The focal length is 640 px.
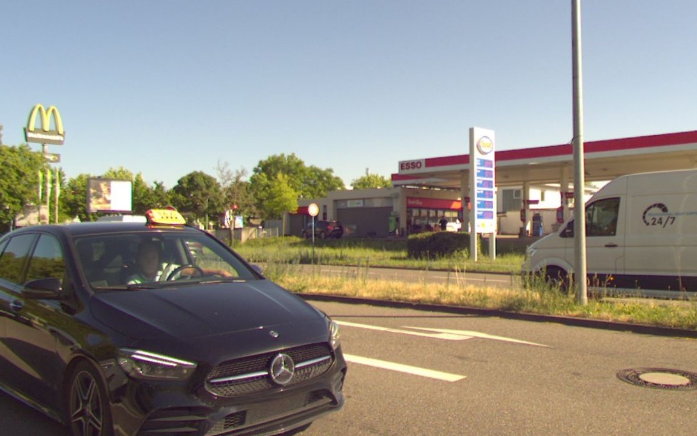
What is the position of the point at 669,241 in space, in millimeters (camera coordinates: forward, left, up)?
(10642, -5583, -403)

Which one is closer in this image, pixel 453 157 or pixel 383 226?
pixel 453 157

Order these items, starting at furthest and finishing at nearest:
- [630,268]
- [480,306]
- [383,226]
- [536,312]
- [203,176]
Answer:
[203,176] → [383,226] → [630,268] → [480,306] → [536,312]

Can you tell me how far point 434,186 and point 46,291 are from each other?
2090 inches

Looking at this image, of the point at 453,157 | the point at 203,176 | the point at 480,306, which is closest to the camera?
the point at 480,306

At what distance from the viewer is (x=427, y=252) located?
107 ft

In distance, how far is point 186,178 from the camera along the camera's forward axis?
7501 centimetres

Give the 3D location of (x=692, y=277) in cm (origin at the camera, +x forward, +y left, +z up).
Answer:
(1031, -581, -97)

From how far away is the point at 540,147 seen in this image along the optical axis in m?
37.4

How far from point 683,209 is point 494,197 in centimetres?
2133

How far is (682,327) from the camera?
25.8ft

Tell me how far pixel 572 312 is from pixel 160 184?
219 feet

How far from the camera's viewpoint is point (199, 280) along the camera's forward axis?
20.2 ft

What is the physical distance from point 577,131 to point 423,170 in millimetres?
34676

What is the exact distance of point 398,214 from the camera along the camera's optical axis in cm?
5441

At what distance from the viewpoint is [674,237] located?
10.6 meters

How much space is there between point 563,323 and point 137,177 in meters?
69.9

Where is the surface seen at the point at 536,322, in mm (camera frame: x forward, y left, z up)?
(9230, -2780, -1498)

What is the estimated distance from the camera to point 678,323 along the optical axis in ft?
26.3

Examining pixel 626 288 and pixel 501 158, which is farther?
pixel 501 158

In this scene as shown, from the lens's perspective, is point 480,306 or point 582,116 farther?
point 480,306

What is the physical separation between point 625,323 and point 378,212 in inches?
1907

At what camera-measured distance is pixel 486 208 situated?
103ft
